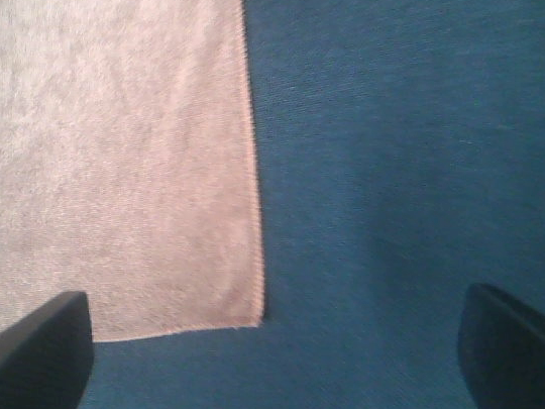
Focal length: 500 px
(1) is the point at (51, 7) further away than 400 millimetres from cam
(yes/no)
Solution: no
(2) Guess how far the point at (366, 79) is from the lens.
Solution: 242 millimetres
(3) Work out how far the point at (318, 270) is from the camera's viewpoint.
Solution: 248 millimetres
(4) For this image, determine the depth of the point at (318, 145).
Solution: 249 millimetres
